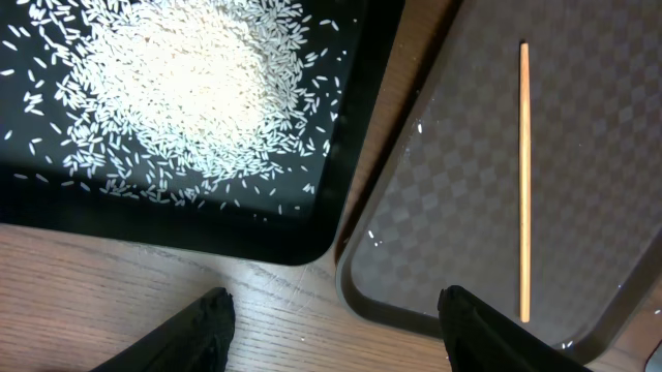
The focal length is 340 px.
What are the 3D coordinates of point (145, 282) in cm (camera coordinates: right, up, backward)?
(-13.4, -6.8, -23.7)

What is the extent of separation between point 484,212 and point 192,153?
22.2 centimetres

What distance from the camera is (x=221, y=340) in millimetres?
94

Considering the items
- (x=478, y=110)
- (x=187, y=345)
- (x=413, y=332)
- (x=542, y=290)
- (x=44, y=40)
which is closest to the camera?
(x=187, y=345)

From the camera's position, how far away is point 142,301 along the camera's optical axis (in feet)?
0.79

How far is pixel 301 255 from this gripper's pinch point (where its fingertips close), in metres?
0.12

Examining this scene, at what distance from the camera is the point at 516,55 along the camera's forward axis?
0.24 meters

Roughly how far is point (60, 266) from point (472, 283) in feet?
1.02

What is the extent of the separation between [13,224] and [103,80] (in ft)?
0.30

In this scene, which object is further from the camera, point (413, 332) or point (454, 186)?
point (413, 332)

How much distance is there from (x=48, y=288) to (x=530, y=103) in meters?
0.36

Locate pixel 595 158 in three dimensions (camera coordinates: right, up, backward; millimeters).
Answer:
(216, 23, -274)

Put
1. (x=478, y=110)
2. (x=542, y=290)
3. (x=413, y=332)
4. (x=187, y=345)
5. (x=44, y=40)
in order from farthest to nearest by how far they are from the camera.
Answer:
1. (x=542, y=290)
2. (x=413, y=332)
3. (x=478, y=110)
4. (x=44, y=40)
5. (x=187, y=345)

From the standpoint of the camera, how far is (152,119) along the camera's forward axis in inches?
8.02

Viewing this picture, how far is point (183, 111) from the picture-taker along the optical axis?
20.6cm

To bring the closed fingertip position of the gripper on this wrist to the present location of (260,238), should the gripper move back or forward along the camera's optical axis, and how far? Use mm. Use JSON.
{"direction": "forward", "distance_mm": 131}

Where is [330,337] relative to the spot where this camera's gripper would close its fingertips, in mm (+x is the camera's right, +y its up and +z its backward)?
(-2, -92, -185)

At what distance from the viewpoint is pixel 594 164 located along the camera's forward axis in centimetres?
27.5

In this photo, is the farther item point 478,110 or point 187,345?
point 478,110

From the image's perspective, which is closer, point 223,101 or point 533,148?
point 223,101

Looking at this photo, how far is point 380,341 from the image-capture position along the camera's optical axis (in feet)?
0.95

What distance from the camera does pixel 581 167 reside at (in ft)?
0.90

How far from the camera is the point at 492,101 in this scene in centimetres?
24.2

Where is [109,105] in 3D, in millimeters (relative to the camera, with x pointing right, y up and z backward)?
(-133, 48, -197)

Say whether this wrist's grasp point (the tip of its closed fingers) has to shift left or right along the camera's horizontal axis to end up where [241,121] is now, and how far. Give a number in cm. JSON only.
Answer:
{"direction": "left", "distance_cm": 5.8}

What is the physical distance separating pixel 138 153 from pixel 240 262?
0.331ft

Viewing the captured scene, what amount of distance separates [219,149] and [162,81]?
5.1cm
